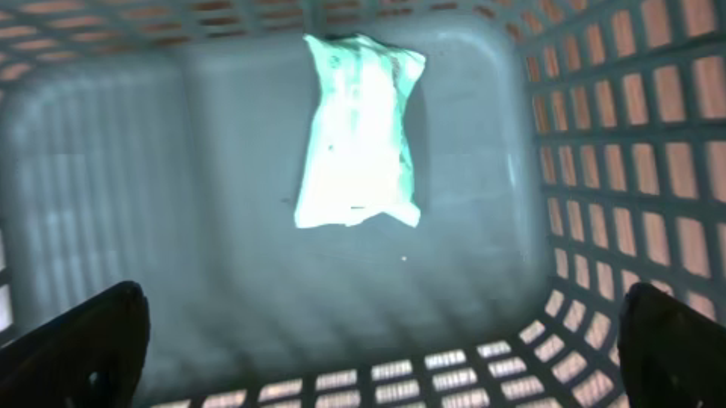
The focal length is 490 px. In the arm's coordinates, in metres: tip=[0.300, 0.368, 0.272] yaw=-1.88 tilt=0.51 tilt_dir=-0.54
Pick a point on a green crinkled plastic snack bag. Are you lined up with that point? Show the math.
Green crinkled plastic snack bag: pixel (360, 176)
Going straight down, the gripper lands at: (330, 201)
Offset right in the picture ≈ 0.019 m
Offset up in the picture ≈ 0.017 m
Picture right, in the arm's axes = (cos(yaw), sin(yaw)) = (cos(-1.88), sin(-1.88)) = (-0.304, -0.953)
Picture up, in the arm's axes = (-sin(yaw), cos(yaw)) = (0.953, -0.304)
Move = offset right * picture right + offset up * picture up = 0.019 * (-0.304, -0.953) + 0.017 * (0.953, -0.304) = (0.010, -0.023) m
New position = tip + move = (0.300, 0.368) + (0.010, -0.023) = (0.310, 0.345) m
Distance to move = sqrt(0.010^2 + (-0.023)^2) = 0.025 m
Lined up (within 0.02 m)? 0.025 >= 0.02, so no
